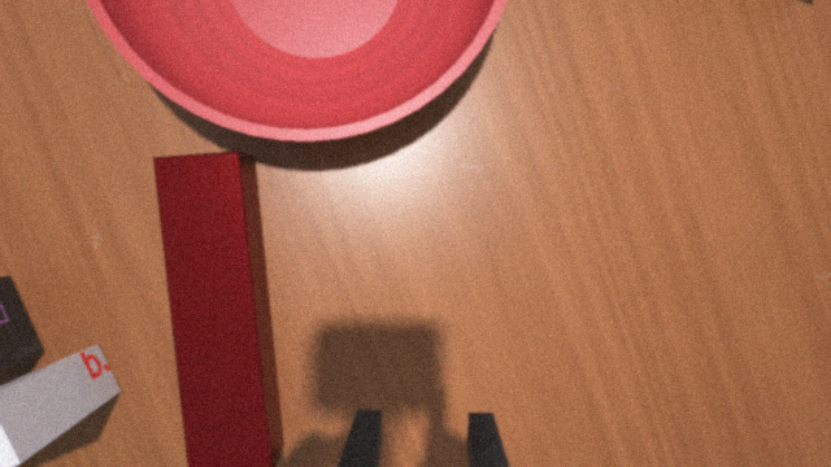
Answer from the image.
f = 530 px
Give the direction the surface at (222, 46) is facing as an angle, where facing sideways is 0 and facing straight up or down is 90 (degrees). 57
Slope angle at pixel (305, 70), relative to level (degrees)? 28
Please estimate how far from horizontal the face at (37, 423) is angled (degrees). 90
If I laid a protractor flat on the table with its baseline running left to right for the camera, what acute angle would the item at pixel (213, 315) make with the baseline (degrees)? 85
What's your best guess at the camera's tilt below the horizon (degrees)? 85
